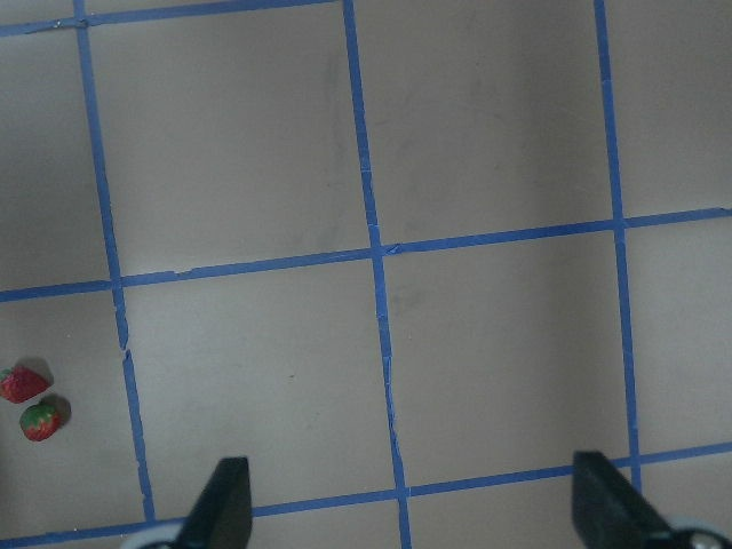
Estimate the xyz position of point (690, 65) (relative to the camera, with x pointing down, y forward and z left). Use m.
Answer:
(-0.201, 0.502, -0.307)

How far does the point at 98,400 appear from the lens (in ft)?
1.634

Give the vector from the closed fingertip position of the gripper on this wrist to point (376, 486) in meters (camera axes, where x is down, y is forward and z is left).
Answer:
(0.147, 0.358, 0.003)

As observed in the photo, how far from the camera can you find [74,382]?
0.496m

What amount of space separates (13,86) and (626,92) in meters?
0.565

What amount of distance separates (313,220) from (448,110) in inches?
6.39

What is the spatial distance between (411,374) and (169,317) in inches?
9.23

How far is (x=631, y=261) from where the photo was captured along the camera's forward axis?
51.4 centimetres

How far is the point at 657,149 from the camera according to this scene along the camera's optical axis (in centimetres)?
50.7

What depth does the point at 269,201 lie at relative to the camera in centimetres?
49.4

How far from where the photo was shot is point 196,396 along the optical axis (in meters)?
0.503

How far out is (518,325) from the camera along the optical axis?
514mm

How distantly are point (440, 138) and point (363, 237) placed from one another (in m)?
0.117

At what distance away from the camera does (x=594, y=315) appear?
1.695 ft

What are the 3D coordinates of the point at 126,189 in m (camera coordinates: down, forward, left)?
(-0.080, 0.486, 0.221)

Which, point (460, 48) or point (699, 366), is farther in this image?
point (699, 366)

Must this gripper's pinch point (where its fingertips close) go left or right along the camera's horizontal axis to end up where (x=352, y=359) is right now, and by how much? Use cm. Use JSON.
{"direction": "left", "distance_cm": 2.6}

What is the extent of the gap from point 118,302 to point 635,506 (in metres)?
0.477

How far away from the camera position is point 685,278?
518 millimetres

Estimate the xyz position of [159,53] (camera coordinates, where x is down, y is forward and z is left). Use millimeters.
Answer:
(-202, 479, 188)

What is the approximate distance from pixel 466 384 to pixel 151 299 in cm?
30.9

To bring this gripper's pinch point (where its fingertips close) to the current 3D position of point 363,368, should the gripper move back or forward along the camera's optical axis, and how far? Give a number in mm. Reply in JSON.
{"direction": "forward", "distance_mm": 349}

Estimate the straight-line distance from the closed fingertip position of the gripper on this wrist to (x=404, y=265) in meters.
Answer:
0.351

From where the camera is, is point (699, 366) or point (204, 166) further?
point (699, 366)
